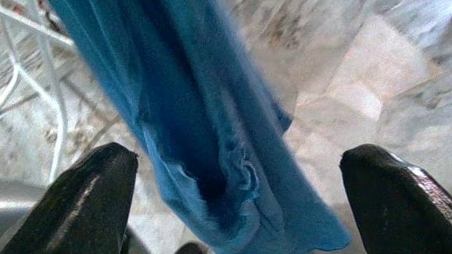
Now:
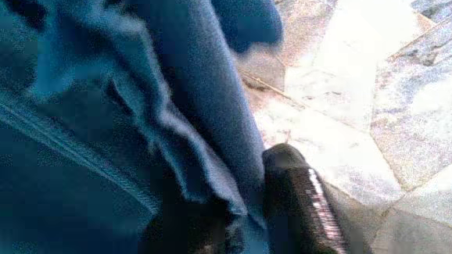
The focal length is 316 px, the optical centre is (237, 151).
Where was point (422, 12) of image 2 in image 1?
[432, 58]
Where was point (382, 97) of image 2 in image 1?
[385, 132]
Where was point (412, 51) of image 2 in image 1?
[418, 94]
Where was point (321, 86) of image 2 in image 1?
[329, 113]
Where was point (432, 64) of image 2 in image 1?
[434, 108]
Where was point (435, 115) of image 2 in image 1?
[431, 155]
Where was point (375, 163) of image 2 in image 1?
hidden
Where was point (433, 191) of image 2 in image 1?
hidden
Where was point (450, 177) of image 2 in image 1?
hidden
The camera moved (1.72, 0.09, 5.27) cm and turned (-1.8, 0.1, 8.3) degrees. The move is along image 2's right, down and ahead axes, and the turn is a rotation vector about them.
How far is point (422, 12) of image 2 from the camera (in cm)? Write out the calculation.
Match in image 1: (432, 58)
Lens distortion: small
With the camera's turn undone = (432, 58) rotated by (1.8, -0.1, -8.3) degrees = (417, 20)
Disparity in y = 20 - 12 = 8 px, too small to triangulate
Depth by eye: about 87.5 cm
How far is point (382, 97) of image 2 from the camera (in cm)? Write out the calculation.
Match in image 1: (385, 132)
Lens distortion: small
With the camera's turn undone = (385, 132) rotated by (1.8, -0.1, -8.3) degrees = (380, 101)
Disparity in y = 101 - 97 = 4 px, too small to triangulate
Depth by eye: about 79.3 cm
